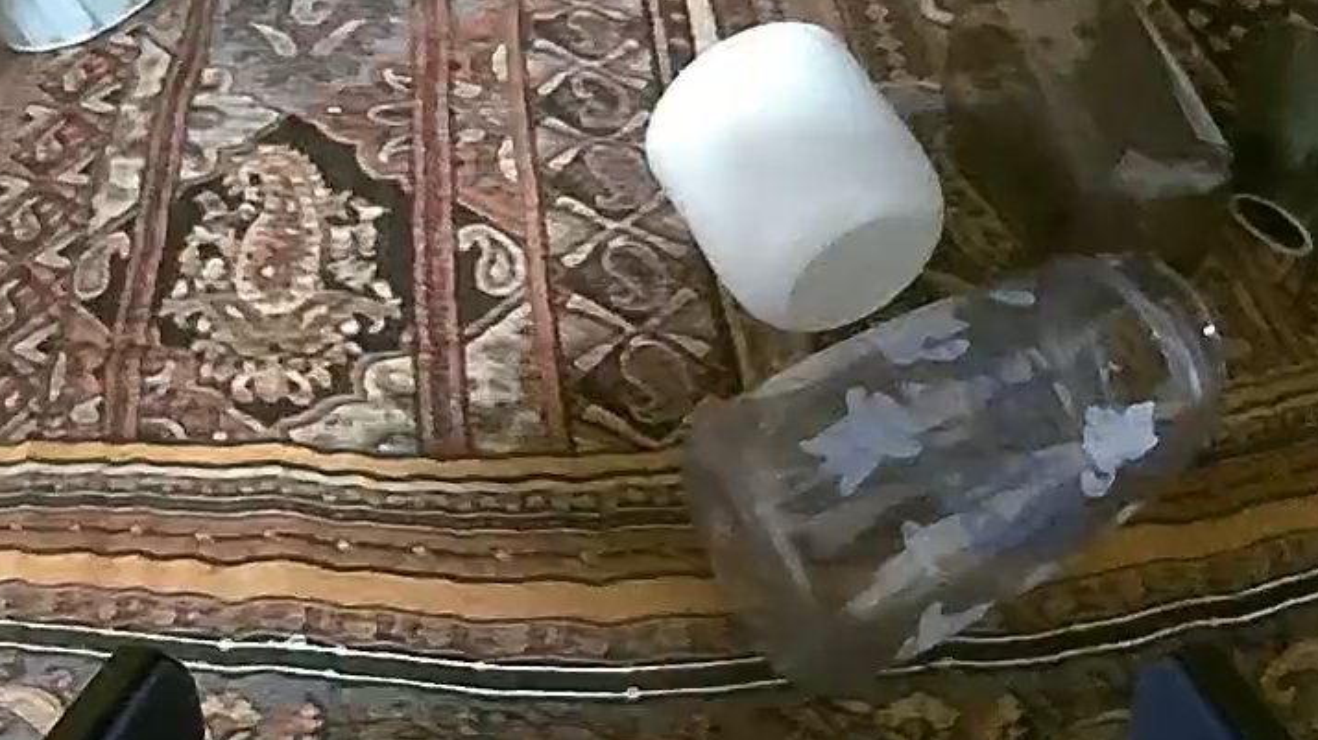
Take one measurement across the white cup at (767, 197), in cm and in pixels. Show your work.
True size ≈ 6.5 cm
Endpoints: (699, 246), (896, 107)
Size in the image = √((896 - 699)² + (246 - 107)²) = 241 px
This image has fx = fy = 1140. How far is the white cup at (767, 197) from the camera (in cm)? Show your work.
Distance = focal length · true size / size in the image = 1140 · 6.5 / 241 = 30.7 cm
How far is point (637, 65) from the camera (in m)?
0.393
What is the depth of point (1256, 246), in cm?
33.2
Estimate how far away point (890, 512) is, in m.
0.215
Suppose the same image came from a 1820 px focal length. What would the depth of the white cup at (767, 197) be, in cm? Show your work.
Distance = focal length · true size / size in the image = 1820 · 6.5 / 241 = 49.1 cm
